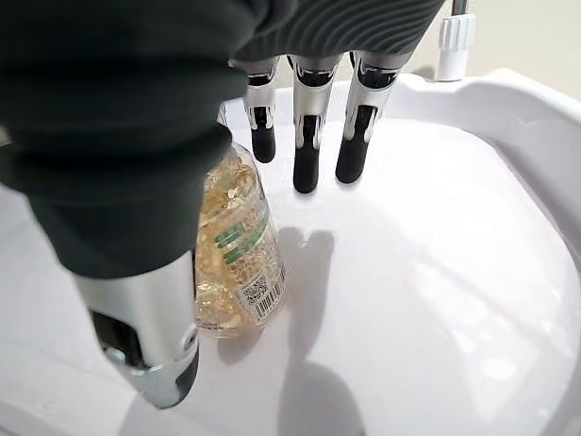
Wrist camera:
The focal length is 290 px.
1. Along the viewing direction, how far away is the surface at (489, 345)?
Along the camera's viewing axis, the surface at (489, 345) is 9.7 centimetres out.
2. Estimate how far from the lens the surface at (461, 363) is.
In this image, the depth of the surface at (461, 363) is roughly 9.4 centimetres.
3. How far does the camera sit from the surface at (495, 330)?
The surface at (495, 330) appears at a camera distance of 10.2 centimetres.
